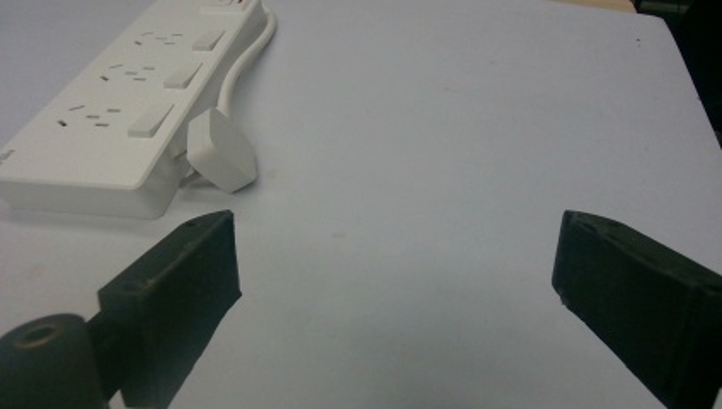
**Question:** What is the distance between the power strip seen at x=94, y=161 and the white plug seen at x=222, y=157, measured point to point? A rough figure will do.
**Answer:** About 7 cm.

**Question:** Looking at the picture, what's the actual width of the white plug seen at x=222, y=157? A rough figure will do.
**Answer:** About 4 cm.

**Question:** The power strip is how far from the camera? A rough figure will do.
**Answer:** About 18 cm.

